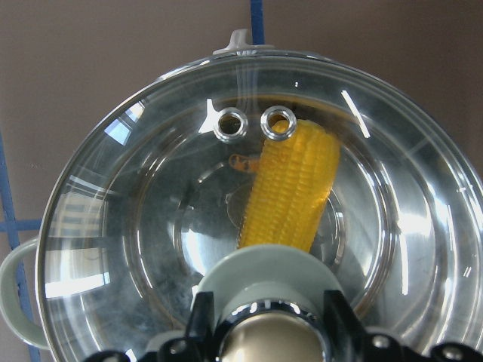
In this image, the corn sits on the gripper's right.
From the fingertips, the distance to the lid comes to 12.9 cm.
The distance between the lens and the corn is 21.3 cm.
